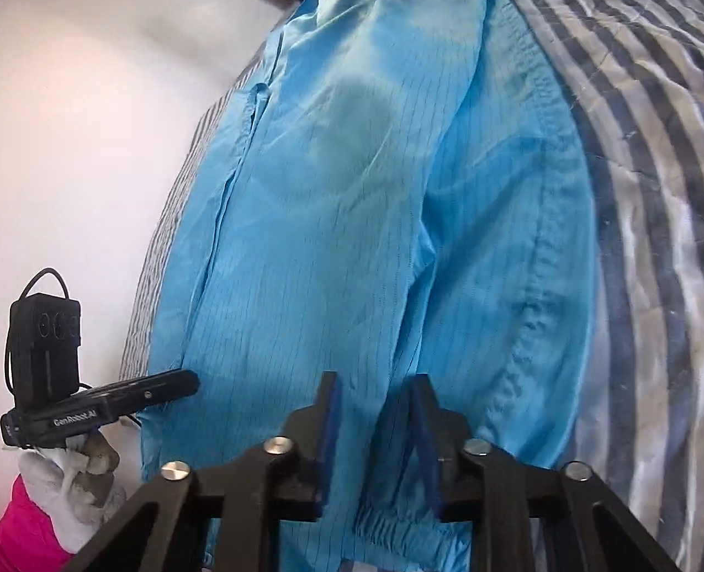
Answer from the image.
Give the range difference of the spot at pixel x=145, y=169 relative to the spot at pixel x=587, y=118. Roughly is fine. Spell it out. Twenty-three inches
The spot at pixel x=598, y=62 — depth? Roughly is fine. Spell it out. Five inches
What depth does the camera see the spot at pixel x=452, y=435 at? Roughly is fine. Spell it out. Three inches
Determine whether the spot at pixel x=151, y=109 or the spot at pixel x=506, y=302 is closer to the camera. The spot at pixel x=506, y=302
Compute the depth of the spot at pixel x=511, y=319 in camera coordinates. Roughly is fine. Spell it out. Five inches
